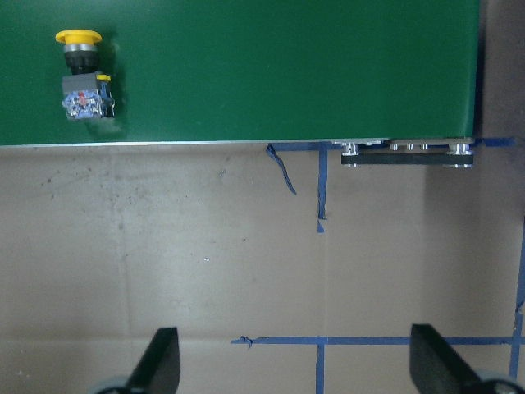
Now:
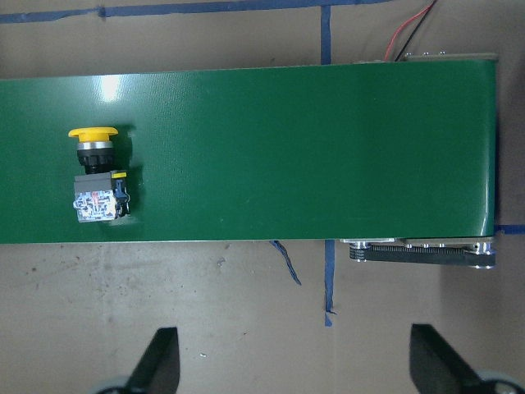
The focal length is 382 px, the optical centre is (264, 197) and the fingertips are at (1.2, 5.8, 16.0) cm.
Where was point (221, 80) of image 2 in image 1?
out of view
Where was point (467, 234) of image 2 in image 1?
[448, 134]
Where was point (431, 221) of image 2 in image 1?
[414, 122]
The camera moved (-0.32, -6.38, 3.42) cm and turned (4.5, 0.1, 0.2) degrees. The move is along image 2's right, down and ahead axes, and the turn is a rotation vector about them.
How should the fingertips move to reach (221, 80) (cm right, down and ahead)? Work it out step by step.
Match in image 1: out of view, so can't triangulate
Depth ≈ 33.4 cm
Right of the camera = (x - centre x) * depth / focal length = (221 - 264) * 33.4 / 382 = -3.8 cm
Down from the camera = (y - centre y) * depth / focal length = (80 - 197) * 33.4 / 382 = -10.2 cm
Offset = (right, down, depth) - fingertips = (-3.8, -10.2, 33.4) - (1.2, 5.8, 16.0) = (-5.0, -16.0, 17.4) cm
Between the fingers? no
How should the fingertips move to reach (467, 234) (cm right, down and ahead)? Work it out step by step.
Match in image 1: (448, 134)
Lens distortion: small
With the camera's turn undone = (448, 134) rotated by (-4.5, -0.1, -0.2) degrees = (445, 164)
Disparity in y = 164 - 234 = -70 px
Pixels from centre = 164 - 197 = -33 px
Depth = (focal length * move down - pixels from centre * move ahead) / disparity = (382 * (-6.38) - (-33) * 3.42) / (-70) = (-2437.16 - (-112.86)) / (-70) = -2324.3 / (-70) = 33.2 cm
Right of the camera = (x - centre x) * depth / focal length = (467 - 264) * 33.2 / 382 = 17.6 cm
Down from the camera = (y - centre y) * depth / focal length = (234 - 197) * 33.2 / 382 = 3.2 cm
Offset = (right, down, depth) - fingertips = (17.6, 3.2, 33.2) - (1.2, 5.8, 16.0) = (16.4, -2.6, 17.2) cm
Between the fingers? no
